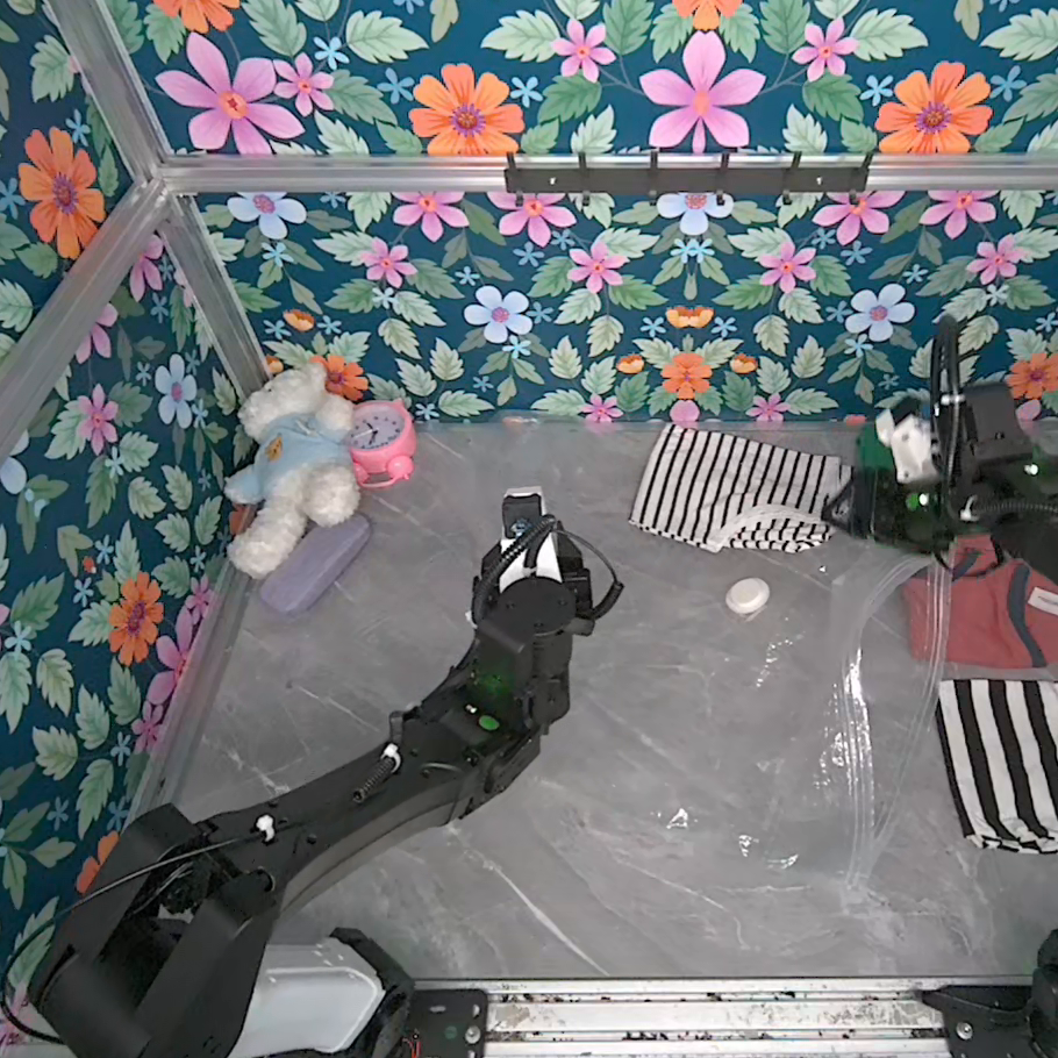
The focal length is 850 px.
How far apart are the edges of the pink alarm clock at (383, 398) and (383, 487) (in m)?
0.137
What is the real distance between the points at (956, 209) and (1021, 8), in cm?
21.9
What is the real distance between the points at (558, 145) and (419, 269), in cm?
24.5
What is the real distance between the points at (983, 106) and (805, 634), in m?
0.602
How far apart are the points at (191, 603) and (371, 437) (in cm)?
31.0
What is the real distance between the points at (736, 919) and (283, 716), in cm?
53.6
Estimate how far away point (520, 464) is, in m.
1.185
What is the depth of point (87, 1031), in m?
0.420
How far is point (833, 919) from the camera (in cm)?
81.7
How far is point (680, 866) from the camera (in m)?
0.848
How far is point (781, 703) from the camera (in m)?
0.962
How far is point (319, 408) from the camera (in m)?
1.089
